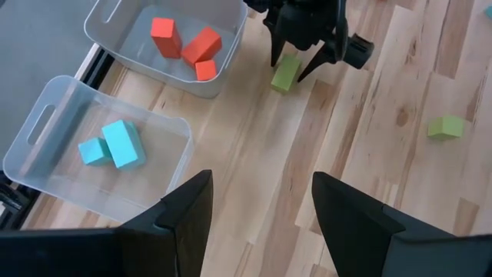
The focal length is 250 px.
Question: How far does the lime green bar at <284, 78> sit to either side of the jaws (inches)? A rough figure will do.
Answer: For the lime green bar at <284, 78>: 2 inches right.

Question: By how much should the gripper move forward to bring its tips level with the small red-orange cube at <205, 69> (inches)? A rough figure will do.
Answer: About 11 inches, forward only.

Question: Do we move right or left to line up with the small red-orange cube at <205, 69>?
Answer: Left.

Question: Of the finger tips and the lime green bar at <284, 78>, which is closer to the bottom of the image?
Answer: The finger tips are nearer the bottom of the image than the lime green bar at <284, 78>.

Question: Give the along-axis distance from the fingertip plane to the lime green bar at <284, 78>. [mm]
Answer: About 305 millimeters along the axis.

